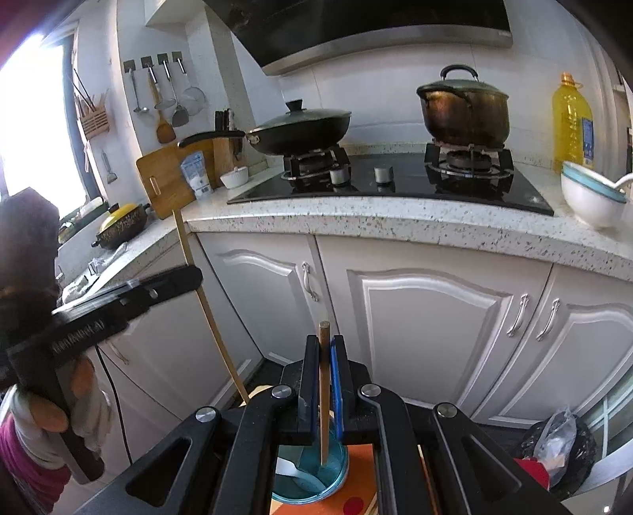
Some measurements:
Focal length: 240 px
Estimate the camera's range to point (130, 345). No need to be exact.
21in
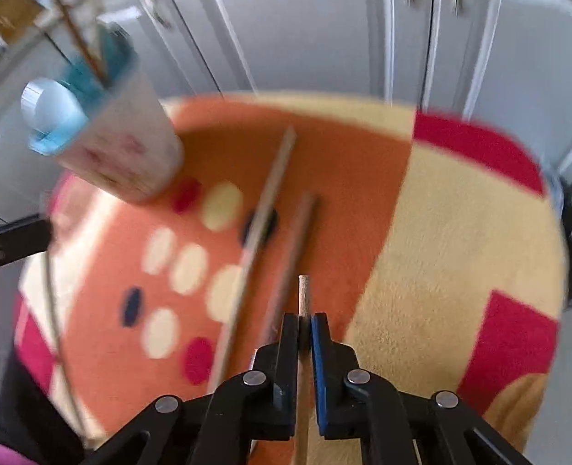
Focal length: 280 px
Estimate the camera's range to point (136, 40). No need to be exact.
19in
